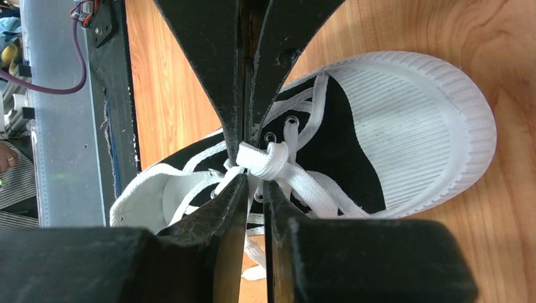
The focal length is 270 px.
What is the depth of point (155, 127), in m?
0.328
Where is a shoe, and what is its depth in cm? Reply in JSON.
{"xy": [378, 142], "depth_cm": 12.4}
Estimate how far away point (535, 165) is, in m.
0.122
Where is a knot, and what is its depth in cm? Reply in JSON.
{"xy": [265, 164], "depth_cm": 12.1}
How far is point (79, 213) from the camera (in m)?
0.501
